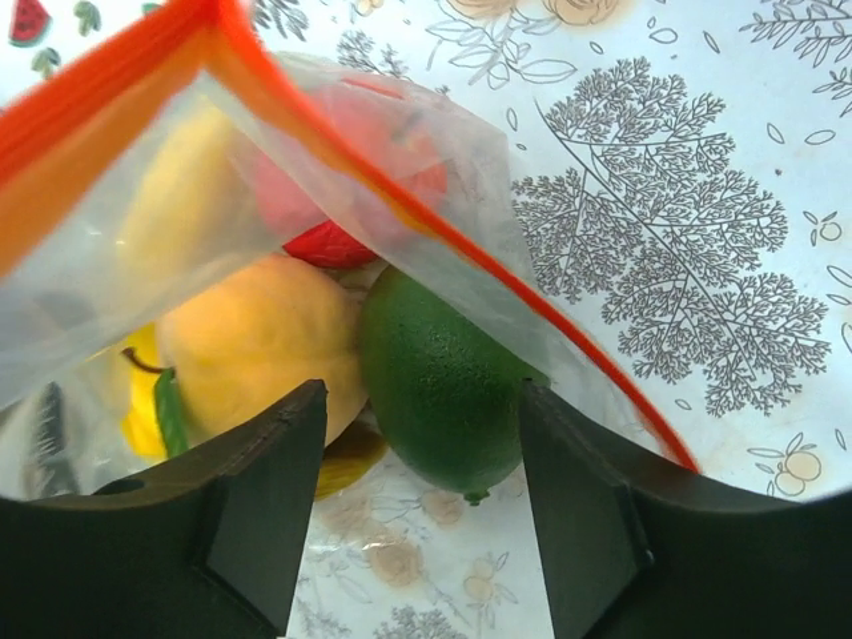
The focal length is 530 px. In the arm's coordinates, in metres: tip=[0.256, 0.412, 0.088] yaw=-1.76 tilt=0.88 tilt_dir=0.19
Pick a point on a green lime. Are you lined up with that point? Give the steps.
Green lime: at (439, 373)
Spot straight below the gripper: (443, 383)
Gap right in the picture ~ -0.002 m
Gap up in the picture ~ 0.003 m
Picture right, in the arm's axes = (cos(yaw), sin(yaw)) = (cos(-1.76), sin(-1.76)) = (-0.188, -0.982)
Picture up, in the arm's axes = (-sin(yaw), cos(yaw)) = (0.982, -0.188)
Move = gap right * picture right + gap up * picture up = -0.002 * (-0.188, -0.982) + 0.003 * (0.982, -0.188) = (0.003, 0.001) m
New position = tip + move = (0.256, 0.412) + (0.003, 0.001) = (0.259, 0.413) m
Distance to move = sqrt(0.003**2 + 0.001**2) = 0.003 m
Lined up (within 0.02 m)? 0.003 < 0.02, so yes
